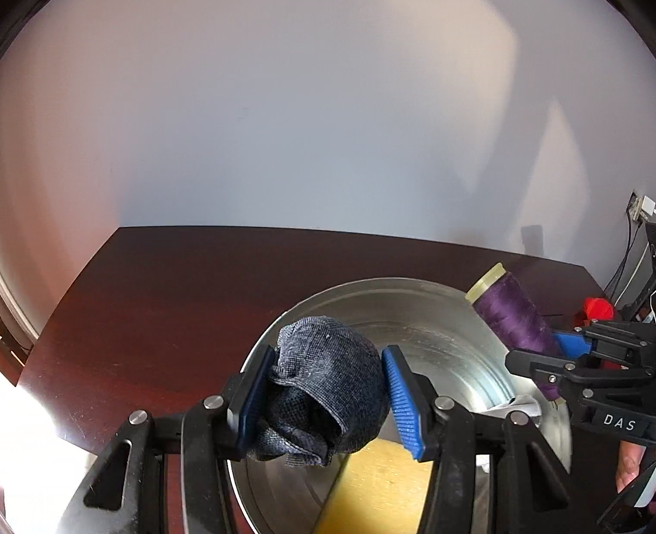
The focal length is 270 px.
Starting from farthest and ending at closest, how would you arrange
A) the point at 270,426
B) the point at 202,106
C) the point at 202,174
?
the point at 202,174 → the point at 202,106 → the point at 270,426

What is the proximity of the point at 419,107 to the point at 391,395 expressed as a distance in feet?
1.136

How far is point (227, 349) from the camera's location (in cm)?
23.2

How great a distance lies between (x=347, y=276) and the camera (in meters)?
0.339

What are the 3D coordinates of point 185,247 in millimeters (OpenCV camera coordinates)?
(-210, -32, 351)

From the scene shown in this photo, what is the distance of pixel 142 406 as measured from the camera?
0.543 feet

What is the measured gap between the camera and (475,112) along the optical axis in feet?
0.965

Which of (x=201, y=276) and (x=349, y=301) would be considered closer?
(x=349, y=301)

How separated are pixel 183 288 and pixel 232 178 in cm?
16.5

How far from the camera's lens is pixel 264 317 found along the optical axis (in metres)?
0.271

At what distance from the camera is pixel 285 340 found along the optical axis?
106mm

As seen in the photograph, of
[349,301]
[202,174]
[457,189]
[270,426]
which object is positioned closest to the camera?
[270,426]

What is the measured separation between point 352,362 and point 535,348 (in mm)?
134

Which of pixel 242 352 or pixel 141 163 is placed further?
pixel 141 163

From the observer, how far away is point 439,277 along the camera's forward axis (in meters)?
0.363

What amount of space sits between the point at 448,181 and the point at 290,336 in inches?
14.44

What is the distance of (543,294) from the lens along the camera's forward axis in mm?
364

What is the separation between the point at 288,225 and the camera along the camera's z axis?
1.320 feet

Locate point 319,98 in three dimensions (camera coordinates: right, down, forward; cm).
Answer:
(-1.0, -21.0, 28.2)

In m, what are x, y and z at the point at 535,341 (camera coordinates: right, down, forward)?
(0.137, 0.047, 0.130)

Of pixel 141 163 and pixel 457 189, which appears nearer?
pixel 141 163

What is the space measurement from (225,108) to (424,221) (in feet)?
1.124

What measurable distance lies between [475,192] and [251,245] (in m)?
0.364
